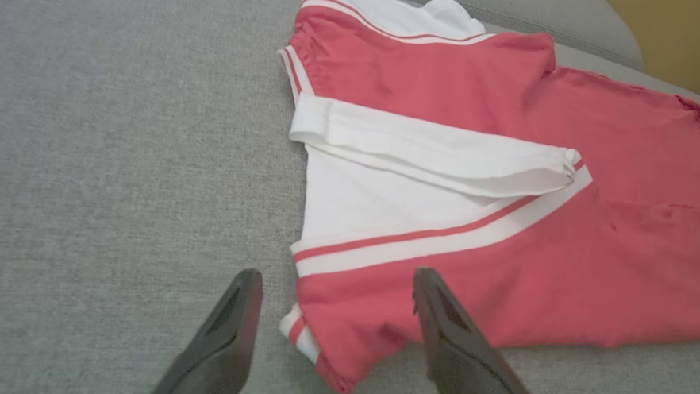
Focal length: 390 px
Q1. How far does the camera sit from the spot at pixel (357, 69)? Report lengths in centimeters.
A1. Around 23.1cm.

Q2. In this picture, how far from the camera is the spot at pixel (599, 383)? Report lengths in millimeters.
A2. Roughly 164mm from the viewpoint.

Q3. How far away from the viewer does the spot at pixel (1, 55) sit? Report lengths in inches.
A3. It's roughly 7.0in from the lens.

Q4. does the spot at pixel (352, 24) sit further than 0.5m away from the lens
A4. no

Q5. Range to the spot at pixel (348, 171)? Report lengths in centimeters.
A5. That's 18.2cm.

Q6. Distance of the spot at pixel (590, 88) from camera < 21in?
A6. yes

